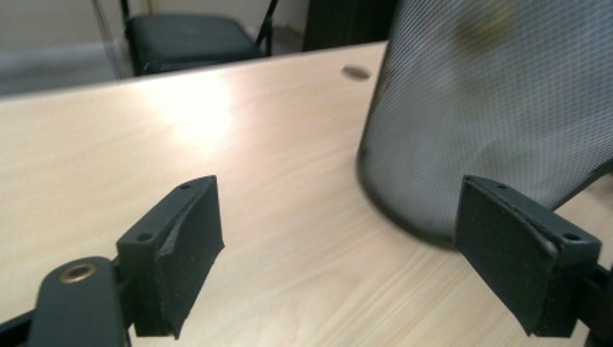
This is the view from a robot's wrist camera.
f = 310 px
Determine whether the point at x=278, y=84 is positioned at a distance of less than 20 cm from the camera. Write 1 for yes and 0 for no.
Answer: 0
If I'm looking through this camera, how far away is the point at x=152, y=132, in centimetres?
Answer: Roughly 33.8 cm.
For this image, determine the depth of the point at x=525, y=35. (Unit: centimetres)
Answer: Roughly 16.7 cm.
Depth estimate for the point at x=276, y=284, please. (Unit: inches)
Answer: Roughly 9.5 in.
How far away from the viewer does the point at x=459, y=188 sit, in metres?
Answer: Roughly 0.252 m.
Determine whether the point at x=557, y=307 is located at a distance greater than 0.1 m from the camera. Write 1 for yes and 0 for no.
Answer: 0
